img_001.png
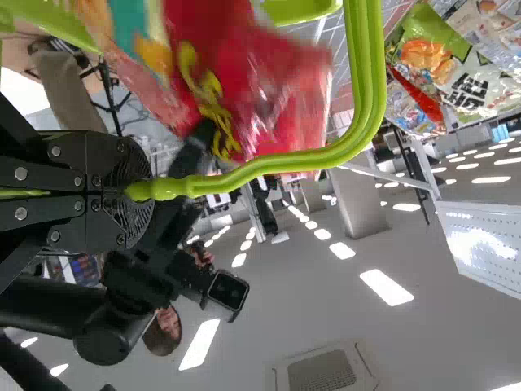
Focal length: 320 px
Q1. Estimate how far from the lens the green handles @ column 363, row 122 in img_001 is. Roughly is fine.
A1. 0.14 metres.

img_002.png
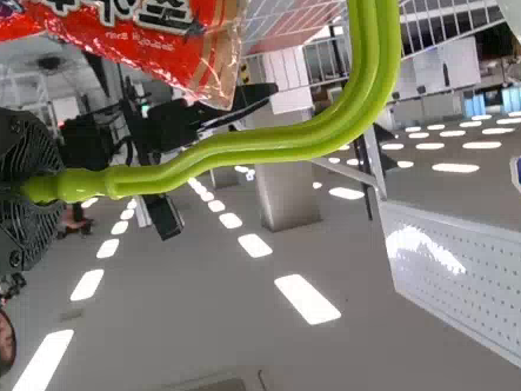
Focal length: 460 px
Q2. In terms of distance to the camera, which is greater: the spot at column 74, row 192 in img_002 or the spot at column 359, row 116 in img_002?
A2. The spot at column 74, row 192 in img_002.

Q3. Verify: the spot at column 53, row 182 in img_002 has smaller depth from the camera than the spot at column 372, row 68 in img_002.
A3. Nope.

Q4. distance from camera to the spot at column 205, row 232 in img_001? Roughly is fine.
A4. 8.88 metres.

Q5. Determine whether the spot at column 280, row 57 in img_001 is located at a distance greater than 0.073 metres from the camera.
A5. Yep.

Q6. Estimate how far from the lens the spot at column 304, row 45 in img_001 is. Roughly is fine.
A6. 0.18 metres.

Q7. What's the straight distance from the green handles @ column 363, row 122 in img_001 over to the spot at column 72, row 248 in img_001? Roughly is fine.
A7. 0.14 metres.

